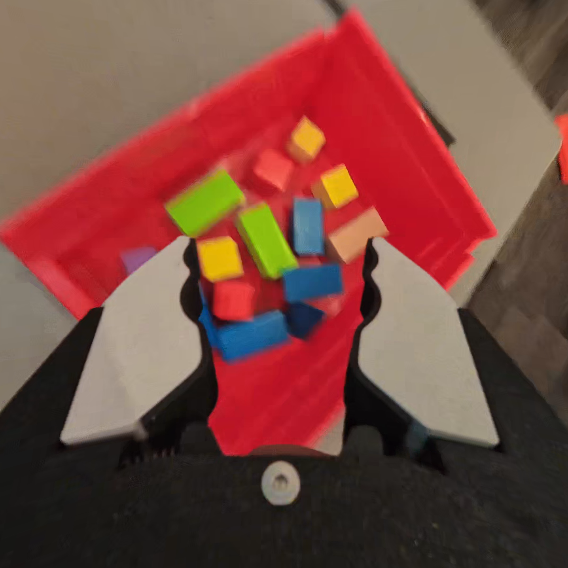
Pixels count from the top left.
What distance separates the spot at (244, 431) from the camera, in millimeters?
263 mm
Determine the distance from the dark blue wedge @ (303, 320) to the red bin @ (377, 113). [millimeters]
197 mm
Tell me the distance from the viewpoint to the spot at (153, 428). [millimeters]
64 mm
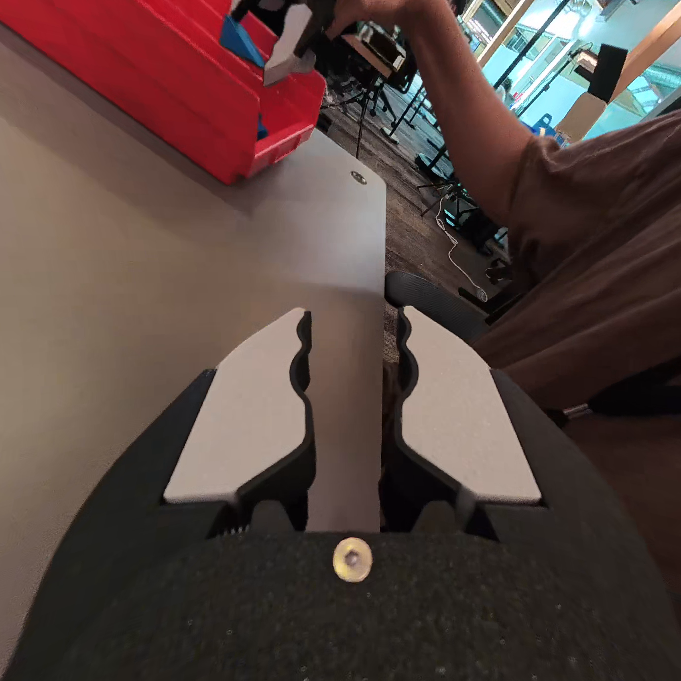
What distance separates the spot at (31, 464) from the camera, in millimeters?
163 mm
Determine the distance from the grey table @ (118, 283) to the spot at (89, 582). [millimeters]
229 mm
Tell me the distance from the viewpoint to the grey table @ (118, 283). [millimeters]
235 mm
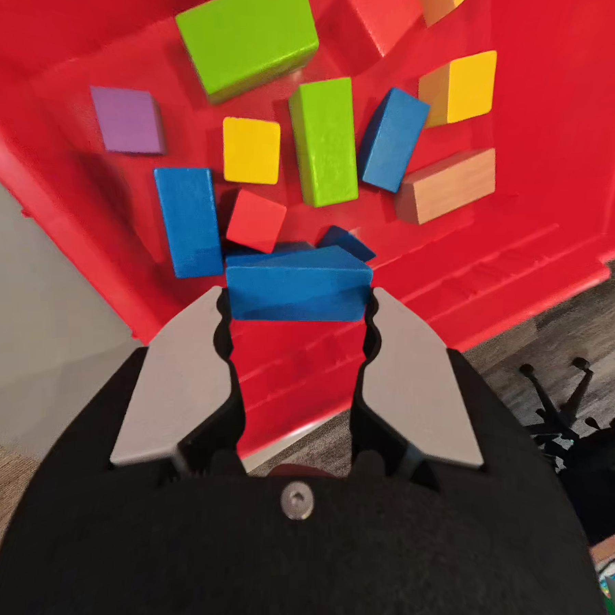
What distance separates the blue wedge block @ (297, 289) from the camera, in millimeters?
126 mm
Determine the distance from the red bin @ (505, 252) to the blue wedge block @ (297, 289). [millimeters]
164 mm
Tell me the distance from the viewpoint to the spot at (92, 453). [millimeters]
58 mm
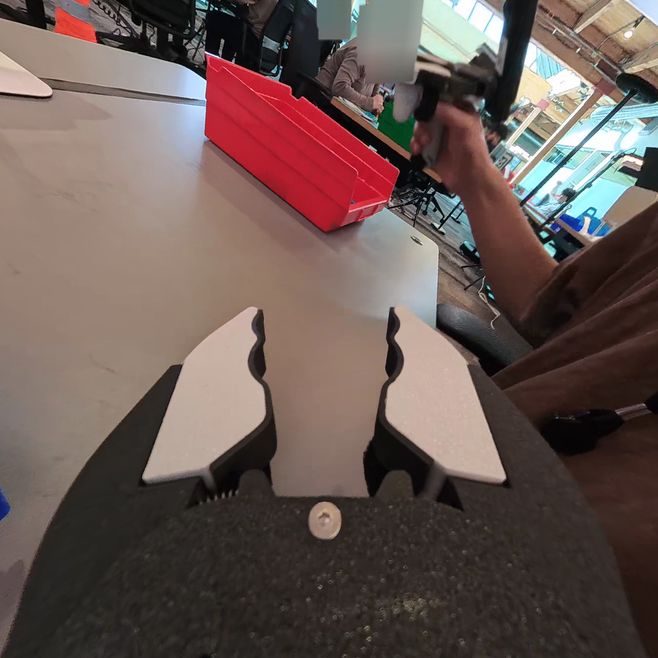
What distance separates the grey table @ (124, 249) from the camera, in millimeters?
234 mm
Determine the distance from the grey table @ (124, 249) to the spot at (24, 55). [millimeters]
377 mm
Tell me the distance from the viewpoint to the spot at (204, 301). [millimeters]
239 mm
